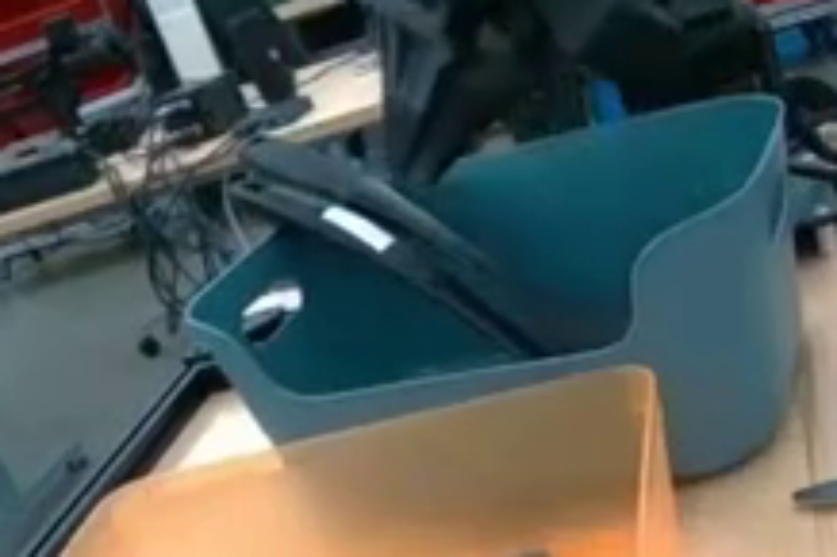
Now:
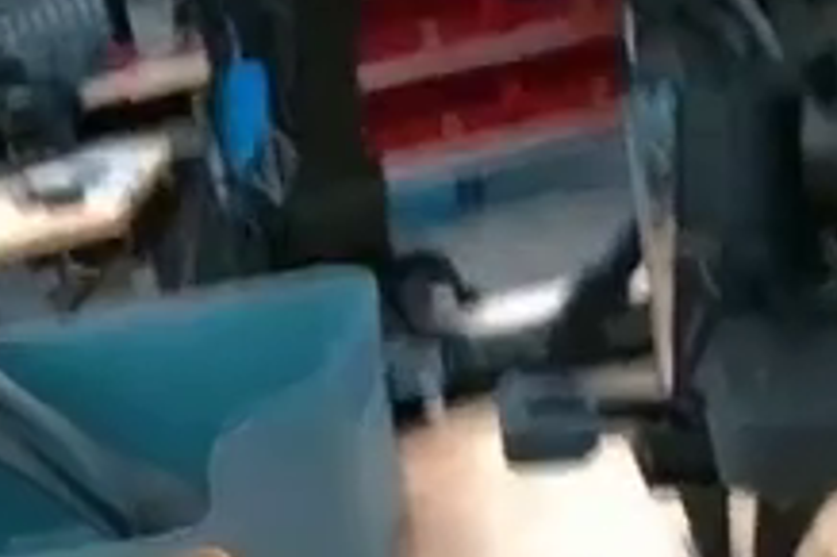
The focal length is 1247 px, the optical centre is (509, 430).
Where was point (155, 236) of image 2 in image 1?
[512, 98]
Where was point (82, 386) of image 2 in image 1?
[488, 219]
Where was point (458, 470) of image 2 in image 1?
out of view
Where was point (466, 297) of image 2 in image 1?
out of view
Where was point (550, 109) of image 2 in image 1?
out of view
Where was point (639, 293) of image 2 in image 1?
out of view
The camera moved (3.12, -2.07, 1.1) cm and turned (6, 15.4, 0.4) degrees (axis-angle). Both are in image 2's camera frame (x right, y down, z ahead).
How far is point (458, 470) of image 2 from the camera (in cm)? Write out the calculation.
Same point in image 1: out of view, so can't triangulate
Depth by eye ≈ 69.0 cm
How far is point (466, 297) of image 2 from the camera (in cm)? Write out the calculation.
Same point in image 1: out of view, so can't triangulate
Depth by eye ≈ 93.3 cm
